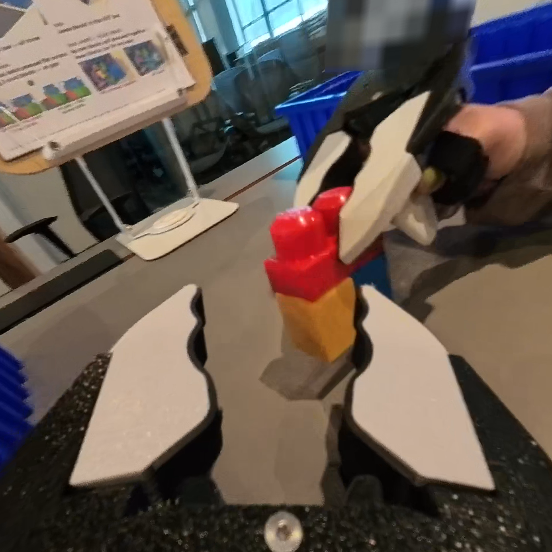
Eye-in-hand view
Which of the table seen at (518, 362) or the spot at (40, 285) is the shorter distance from the camera?
table seen at (518, 362)
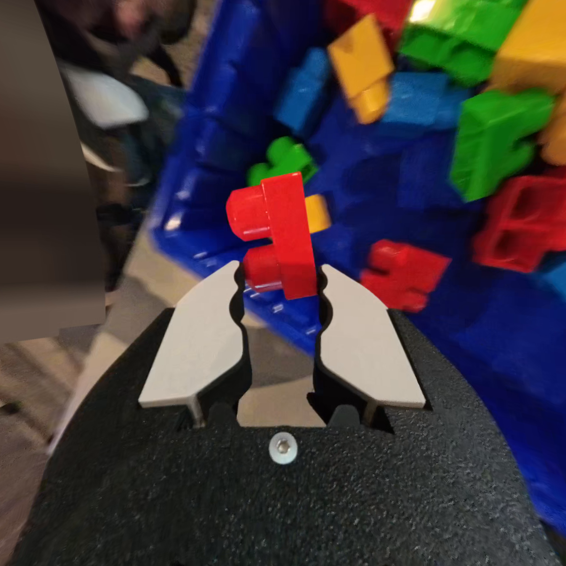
Which of the blue bin seen at (214, 128) or the spot at (308, 100) is the shorter distance from the camera?
blue bin seen at (214, 128)
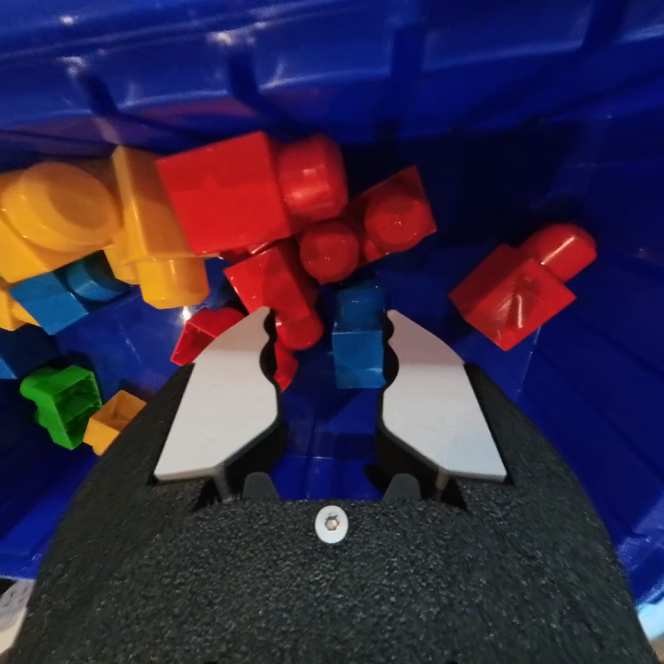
Which of the small blue block seen at (359, 344) or the spot at (504, 570) is the shorter distance from the camera?
spot at (504, 570)
